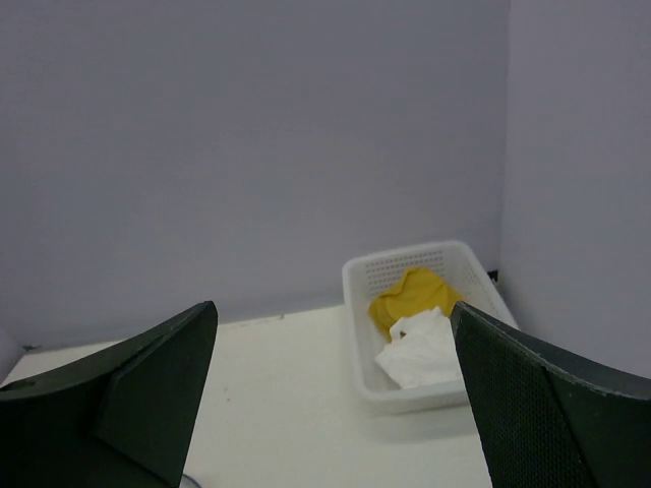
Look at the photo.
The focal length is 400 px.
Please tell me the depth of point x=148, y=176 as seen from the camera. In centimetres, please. about 74.3 centimetres
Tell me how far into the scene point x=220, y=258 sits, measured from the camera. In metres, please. about 0.850 metres
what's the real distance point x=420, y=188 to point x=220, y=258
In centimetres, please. about 43.7 centimetres
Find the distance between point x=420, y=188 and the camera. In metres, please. about 0.766 metres
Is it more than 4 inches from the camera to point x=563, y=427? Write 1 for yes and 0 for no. 0
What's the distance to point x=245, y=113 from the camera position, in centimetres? about 67.8 centimetres
